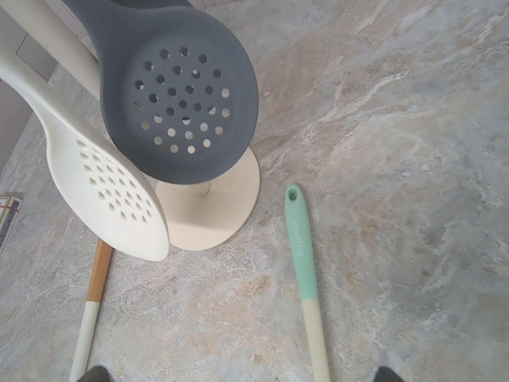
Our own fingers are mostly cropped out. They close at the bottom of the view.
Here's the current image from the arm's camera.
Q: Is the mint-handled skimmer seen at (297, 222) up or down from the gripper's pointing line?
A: down
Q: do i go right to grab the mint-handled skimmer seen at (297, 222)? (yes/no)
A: Yes.
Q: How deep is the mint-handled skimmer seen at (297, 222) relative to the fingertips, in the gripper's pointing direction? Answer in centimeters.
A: 18
